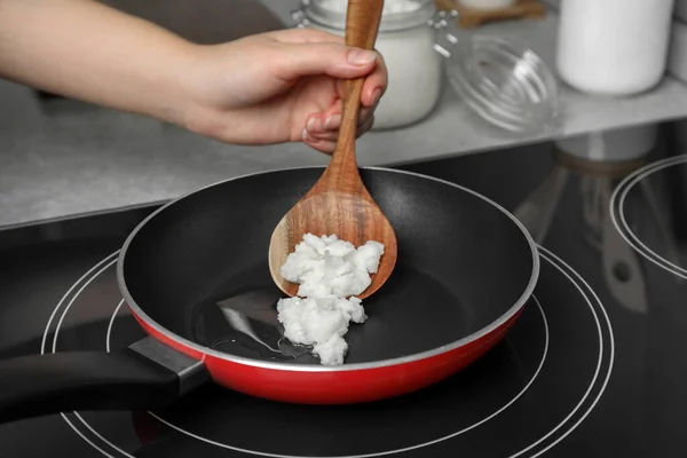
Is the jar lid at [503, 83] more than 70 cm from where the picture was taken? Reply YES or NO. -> YES
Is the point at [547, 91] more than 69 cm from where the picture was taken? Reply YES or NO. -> YES
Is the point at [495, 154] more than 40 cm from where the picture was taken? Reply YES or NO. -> YES
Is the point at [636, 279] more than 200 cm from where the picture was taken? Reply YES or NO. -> NO
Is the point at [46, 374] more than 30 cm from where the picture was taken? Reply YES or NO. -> YES
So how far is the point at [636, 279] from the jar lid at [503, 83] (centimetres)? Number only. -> 27.4
